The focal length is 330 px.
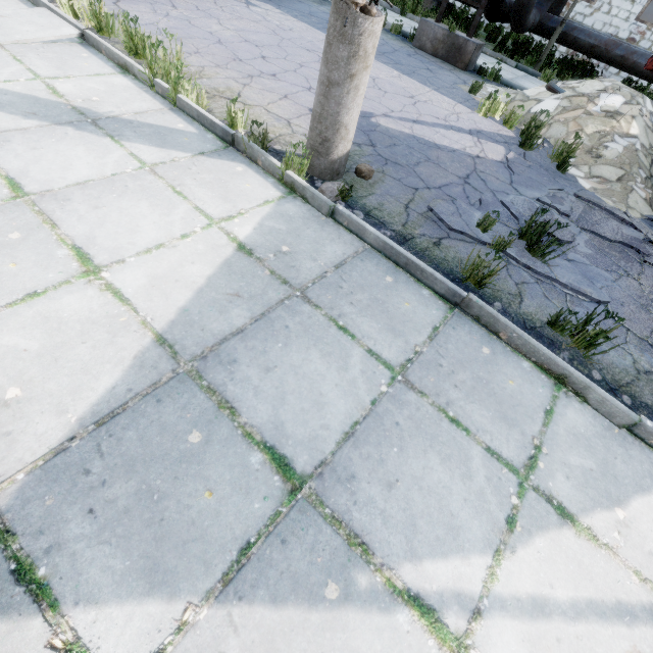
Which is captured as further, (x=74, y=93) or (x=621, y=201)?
(x=621, y=201)

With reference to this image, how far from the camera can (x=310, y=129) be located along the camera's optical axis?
11.3 feet

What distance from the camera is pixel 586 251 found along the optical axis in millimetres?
4094

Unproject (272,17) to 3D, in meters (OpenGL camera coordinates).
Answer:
(-1.24, 7.16, -7.57)

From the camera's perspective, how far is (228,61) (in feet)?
17.2

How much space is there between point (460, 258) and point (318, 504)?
2.73 m

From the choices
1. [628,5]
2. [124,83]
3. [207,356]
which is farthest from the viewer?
[628,5]

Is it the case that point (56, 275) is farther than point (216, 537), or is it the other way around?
point (56, 275)

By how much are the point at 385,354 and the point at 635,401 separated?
218cm

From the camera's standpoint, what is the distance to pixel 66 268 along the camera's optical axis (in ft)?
7.31

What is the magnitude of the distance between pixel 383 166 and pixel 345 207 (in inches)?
49.0

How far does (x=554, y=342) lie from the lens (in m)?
2.91

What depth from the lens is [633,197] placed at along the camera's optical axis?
5297 mm

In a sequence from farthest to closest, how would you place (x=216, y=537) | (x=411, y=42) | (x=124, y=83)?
(x=411, y=42)
(x=124, y=83)
(x=216, y=537)

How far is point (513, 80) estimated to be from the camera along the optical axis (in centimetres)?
951

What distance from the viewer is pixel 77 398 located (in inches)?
69.1

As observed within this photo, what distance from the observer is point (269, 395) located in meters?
2.01

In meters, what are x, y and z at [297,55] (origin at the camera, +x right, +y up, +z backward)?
(-0.56, 5.20, -6.26)

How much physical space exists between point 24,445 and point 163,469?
66cm

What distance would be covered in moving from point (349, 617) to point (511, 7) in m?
16.3

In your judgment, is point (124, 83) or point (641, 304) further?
point (124, 83)

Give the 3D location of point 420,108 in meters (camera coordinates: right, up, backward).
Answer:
(1.74, 4.01, -6.02)

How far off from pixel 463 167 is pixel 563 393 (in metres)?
3.64
